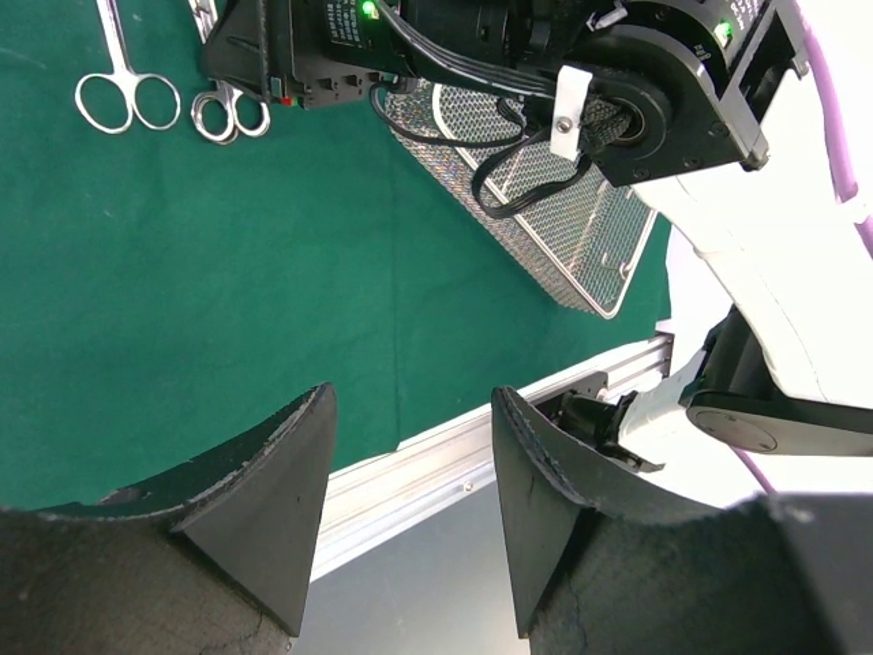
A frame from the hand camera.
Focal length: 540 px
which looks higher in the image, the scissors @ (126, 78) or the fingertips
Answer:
The scissors @ (126, 78)
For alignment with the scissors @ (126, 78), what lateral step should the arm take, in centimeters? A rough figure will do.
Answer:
17 cm to the left
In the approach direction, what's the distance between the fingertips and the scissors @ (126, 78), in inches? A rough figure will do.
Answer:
Approximately 9 in
